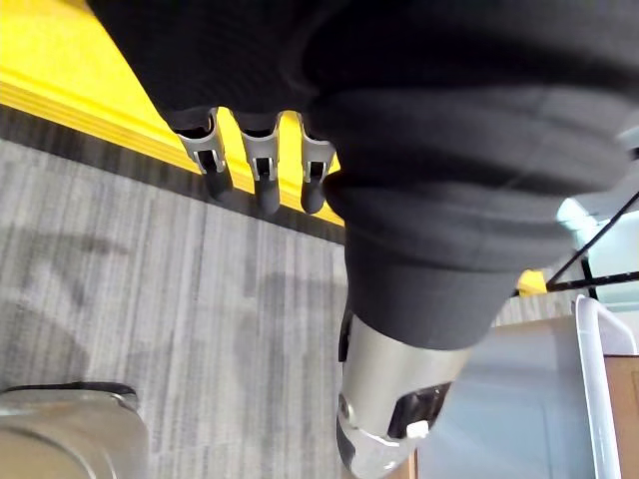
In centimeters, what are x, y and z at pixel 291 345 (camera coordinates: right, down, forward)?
(-7.9, 21.4, 67.4)

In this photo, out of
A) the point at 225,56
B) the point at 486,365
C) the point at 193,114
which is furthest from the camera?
the point at 486,365

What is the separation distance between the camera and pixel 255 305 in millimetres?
642

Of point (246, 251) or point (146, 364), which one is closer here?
point (146, 364)

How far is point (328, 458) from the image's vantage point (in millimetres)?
672

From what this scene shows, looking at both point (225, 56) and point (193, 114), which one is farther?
point (193, 114)

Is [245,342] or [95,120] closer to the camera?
[95,120]

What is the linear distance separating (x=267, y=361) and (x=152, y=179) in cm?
42.6

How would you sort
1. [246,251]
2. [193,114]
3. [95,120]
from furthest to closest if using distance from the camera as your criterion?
[246,251]
[95,120]
[193,114]

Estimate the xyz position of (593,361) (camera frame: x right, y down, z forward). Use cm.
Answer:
(33.8, 14.1, 37.8)

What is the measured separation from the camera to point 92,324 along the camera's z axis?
18.78 inches

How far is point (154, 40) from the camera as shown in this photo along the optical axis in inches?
2.43

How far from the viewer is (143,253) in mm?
538

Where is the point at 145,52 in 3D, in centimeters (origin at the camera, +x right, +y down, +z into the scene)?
(-3.9, -4.3, 6.5)

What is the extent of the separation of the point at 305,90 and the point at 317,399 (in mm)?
726

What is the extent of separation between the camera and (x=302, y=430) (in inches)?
25.51

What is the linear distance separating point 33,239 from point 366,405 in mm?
593

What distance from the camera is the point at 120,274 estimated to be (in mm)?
512

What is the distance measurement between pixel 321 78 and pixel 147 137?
1.468 ft

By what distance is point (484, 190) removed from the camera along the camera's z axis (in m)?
0.05

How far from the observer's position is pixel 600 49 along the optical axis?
39 millimetres

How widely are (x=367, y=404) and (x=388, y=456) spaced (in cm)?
2.1

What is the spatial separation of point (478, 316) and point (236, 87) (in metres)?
0.08
